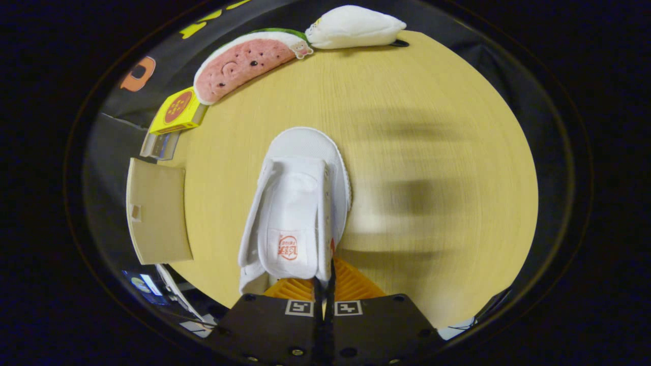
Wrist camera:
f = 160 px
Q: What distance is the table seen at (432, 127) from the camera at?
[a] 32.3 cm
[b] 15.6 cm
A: [b]
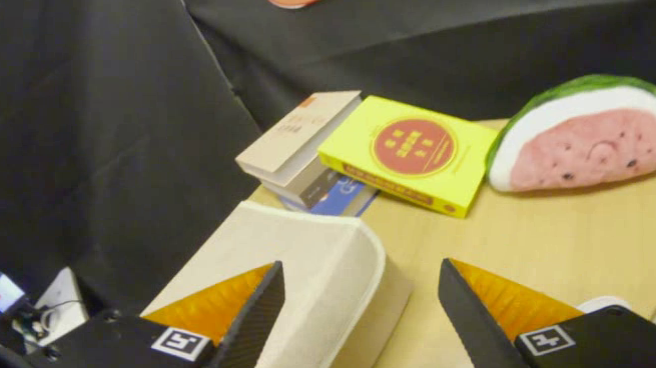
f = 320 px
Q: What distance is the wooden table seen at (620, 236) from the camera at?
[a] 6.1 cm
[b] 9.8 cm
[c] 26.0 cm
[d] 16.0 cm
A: [c]
